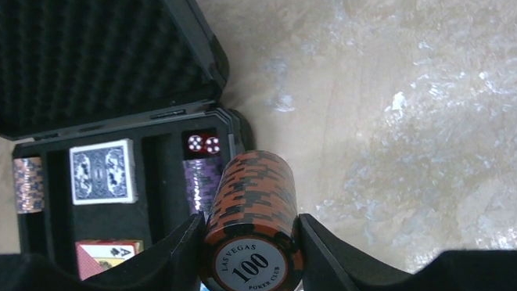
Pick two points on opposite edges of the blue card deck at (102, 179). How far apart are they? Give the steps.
Real size: about 6.5 cm
Edges: (100, 143), (104, 202)
Size in pixels = sqrt((104 - 100)^2 + (202 - 143)^2) = 59 px
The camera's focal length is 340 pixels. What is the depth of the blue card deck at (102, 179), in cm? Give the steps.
Depth = focal length * real size / size in pixels = 340 * 6.5 / 59 = 37.5 cm
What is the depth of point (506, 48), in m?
0.270
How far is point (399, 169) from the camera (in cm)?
30.4
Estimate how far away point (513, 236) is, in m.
0.270
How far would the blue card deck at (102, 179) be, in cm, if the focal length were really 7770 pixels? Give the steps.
Depth = focal length * real size / size in pixels = 7770 * 6.5 / 59 = 856.0 cm
